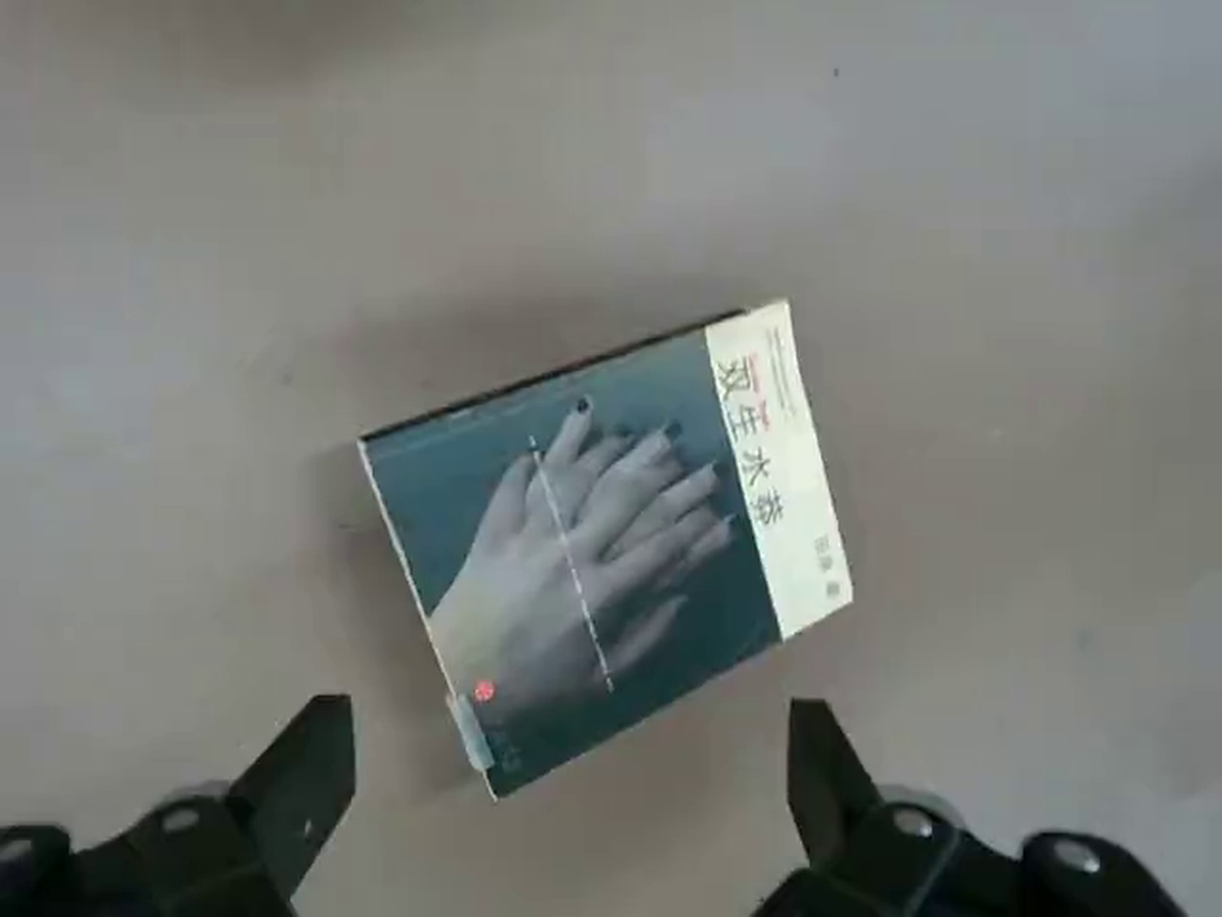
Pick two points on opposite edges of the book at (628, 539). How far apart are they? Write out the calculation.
Physical size ~ 16.5 cm
Edge pixels: (569, 367), (682, 693)
Size in the image = sqrt((682 - 569)**2 + (693 - 367)**2) = 345 px
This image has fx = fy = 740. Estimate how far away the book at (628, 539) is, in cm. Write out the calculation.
Distance = focal length * physical size / size in the image = 740 * 16.5 / 345 = 35.4 cm
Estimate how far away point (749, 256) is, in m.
0.369
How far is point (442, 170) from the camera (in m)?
0.309
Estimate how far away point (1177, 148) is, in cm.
46.6
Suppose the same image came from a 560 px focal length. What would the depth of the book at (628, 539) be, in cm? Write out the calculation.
Distance = focal length * physical size / size in the image = 560 * 16.5 / 345 = 26.8 cm
